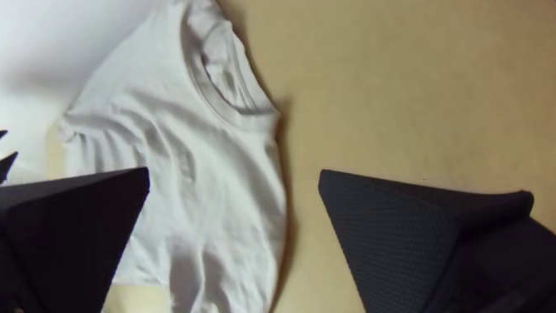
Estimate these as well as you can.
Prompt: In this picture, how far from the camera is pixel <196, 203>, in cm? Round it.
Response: 39

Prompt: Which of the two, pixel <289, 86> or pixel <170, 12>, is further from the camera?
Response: pixel <170, 12>

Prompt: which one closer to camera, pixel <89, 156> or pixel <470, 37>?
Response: pixel <470, 37>

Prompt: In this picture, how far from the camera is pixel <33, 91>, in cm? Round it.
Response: 55

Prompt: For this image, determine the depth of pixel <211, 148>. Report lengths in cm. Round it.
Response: 38

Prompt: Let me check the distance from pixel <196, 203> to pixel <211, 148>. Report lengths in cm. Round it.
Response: 8

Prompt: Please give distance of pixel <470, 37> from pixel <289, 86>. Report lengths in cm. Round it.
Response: 22

